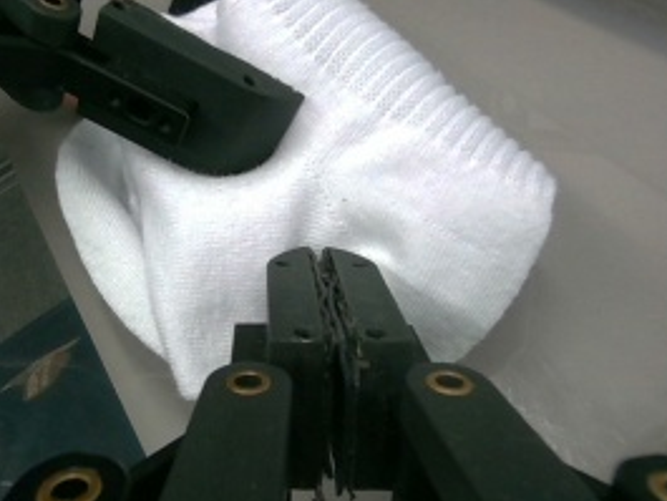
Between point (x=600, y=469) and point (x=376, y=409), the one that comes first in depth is point (x=376, y=409).
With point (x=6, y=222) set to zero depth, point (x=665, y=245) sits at -1.4 inches.
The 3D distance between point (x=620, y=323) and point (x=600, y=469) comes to 1.2 inches.
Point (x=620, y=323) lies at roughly 4.5 inches from the camera.
